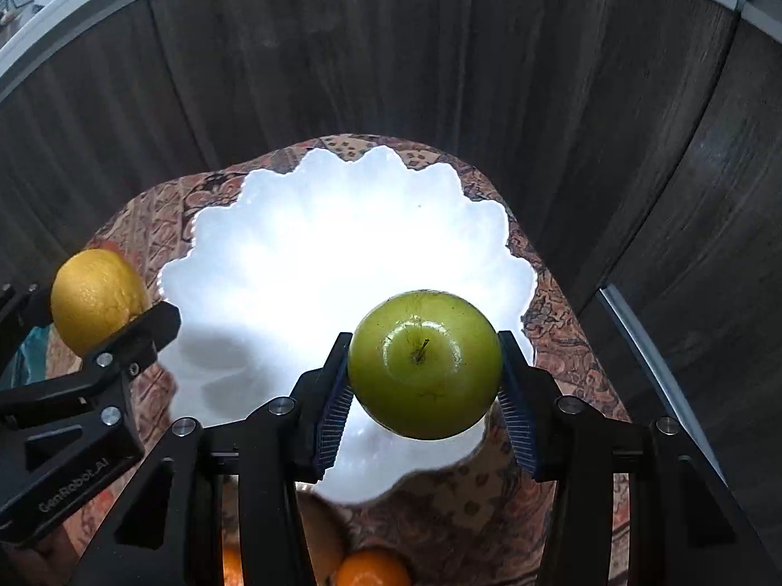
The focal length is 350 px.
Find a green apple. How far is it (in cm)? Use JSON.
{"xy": [424, 354], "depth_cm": 8.7}
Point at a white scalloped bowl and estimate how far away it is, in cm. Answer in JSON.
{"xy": [284, 269], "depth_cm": 29.3}
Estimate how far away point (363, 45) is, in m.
0.428
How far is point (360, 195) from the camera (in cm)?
31.4
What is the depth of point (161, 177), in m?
0.434
